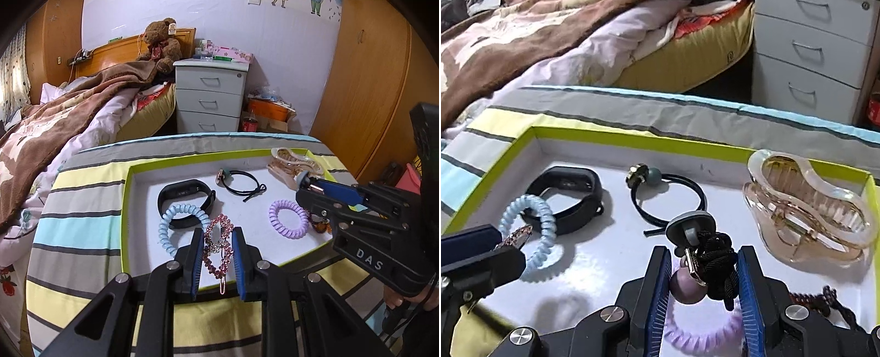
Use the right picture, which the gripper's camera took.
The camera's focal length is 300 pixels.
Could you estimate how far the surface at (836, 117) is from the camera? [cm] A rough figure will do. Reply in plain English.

Close to 82 centimeters.

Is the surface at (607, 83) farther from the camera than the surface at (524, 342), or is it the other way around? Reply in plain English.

That's the surface at (607, 83).

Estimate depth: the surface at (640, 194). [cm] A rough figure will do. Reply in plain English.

It's roughly 22 centimeters from the lens.

